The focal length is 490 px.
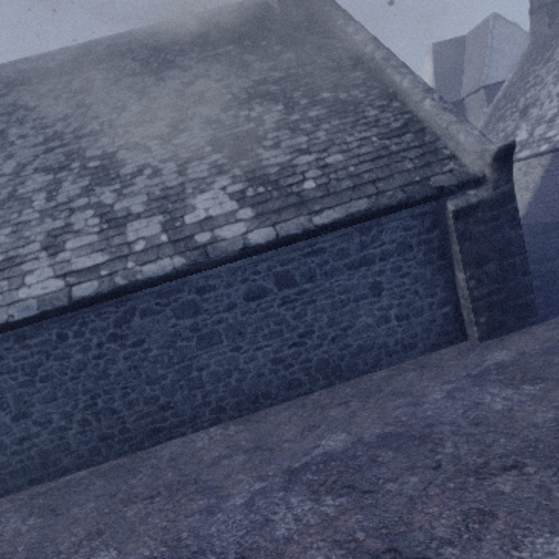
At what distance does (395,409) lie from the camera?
7130 mm

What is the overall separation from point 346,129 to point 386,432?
247 inches

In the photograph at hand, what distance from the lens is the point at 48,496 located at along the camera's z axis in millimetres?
7662

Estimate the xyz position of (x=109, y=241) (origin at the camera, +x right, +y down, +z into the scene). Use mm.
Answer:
(-3008, -631, 8873)

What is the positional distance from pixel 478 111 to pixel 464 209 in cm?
2870

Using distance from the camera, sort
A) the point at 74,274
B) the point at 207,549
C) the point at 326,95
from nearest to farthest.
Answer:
the point at 207,549, the point at 74,274, the point at 326,95

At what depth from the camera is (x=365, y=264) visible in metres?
8.86

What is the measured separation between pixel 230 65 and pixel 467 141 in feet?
20.1

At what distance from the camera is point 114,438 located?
27.6 ft

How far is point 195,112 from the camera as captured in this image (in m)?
11.2

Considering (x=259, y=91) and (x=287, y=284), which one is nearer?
(x=287, y=284)

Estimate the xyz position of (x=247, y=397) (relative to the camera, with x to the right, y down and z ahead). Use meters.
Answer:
(-0.58, 2.17, 8.71)

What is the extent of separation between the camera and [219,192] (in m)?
9.41

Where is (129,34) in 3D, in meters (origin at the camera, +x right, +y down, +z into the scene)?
(-4.03, -6.50, 14.16)

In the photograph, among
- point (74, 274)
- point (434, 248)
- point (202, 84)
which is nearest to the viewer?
point (74, 274)

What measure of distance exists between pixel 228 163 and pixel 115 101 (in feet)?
12.5

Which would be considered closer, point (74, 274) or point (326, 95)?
point (74, 274)

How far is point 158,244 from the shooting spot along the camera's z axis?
28.5 feet

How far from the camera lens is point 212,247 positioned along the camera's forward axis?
27.8ft

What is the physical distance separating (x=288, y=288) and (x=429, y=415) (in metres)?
3.31

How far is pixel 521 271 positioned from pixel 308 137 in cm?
483

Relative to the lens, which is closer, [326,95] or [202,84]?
[326,95]

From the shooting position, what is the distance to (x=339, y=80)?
11403 millimetres
